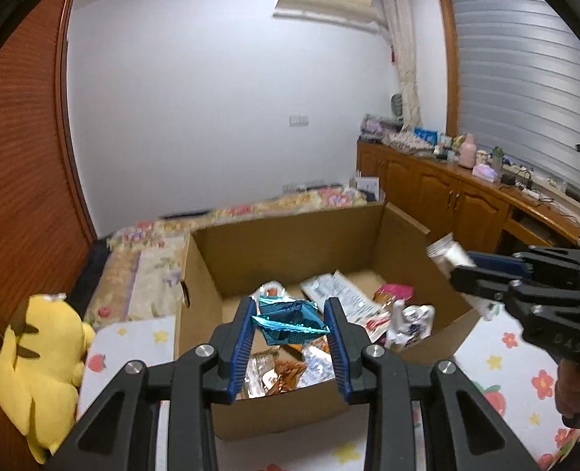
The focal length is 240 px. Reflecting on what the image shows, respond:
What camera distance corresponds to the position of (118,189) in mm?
1622

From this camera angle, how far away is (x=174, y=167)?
173.4 cm

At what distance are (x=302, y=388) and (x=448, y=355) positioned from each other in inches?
8.78

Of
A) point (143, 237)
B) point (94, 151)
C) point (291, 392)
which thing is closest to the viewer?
point (291, 392)

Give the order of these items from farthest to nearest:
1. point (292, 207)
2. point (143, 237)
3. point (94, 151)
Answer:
1. point (94, 151)
2. point (292, 207)
3. point (143, 237)

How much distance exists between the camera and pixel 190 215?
4.148ft

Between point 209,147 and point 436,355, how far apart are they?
6.342 feet

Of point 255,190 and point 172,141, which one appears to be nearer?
point 172,141

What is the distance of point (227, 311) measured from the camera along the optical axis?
33.7 cm

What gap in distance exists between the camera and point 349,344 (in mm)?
80

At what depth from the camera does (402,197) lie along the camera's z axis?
174.0cm

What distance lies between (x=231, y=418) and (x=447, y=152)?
1.943 metres

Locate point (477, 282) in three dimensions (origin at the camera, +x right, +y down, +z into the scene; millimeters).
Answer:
(113, 27, 113)

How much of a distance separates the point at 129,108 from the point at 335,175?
1920 mm

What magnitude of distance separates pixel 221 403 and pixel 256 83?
6.620 feet

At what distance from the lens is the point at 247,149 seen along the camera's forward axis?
1.878 metres

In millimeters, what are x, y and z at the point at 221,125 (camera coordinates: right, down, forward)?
(-532, -857, 1712)

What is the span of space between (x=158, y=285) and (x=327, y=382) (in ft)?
2.623

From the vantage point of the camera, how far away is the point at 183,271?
0.228 metres

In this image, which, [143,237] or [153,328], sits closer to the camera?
[153,328]

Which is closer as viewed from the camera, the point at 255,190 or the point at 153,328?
the point at 153,328

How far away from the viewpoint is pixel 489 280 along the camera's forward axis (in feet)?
0.350

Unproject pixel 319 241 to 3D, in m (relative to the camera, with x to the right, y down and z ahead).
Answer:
(0.044, 0.008, 0.365)
